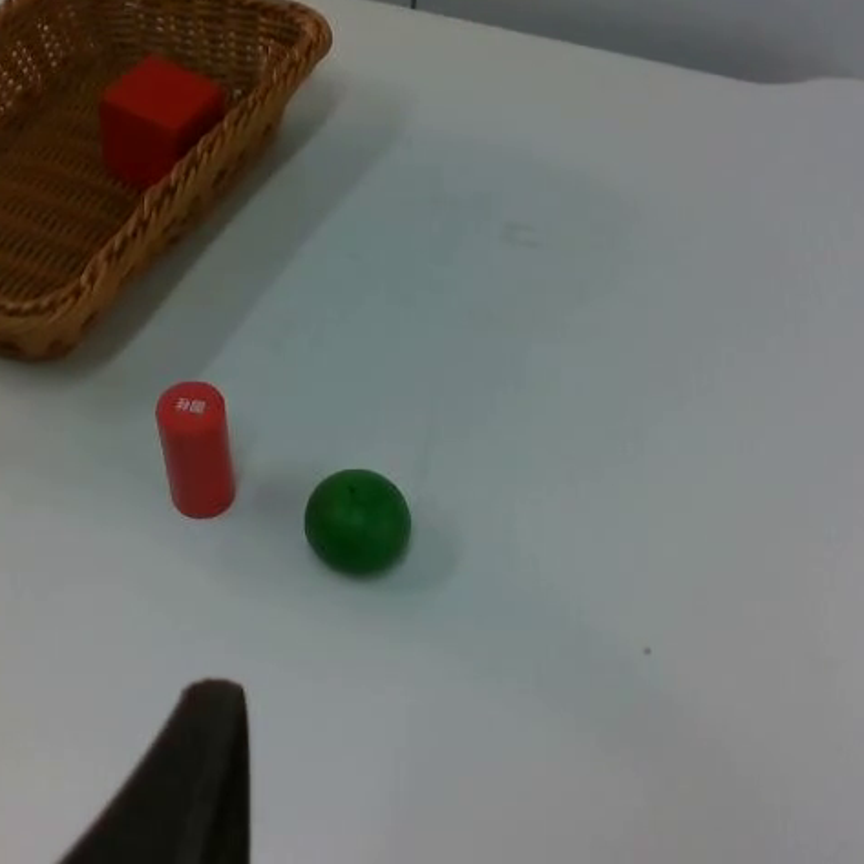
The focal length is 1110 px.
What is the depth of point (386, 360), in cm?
54.2
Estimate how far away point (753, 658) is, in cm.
43.0
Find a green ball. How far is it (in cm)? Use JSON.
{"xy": [357, 512], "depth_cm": 43.9}
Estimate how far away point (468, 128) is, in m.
0.67
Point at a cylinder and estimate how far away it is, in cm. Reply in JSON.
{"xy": [190, 411], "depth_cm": 44.4}
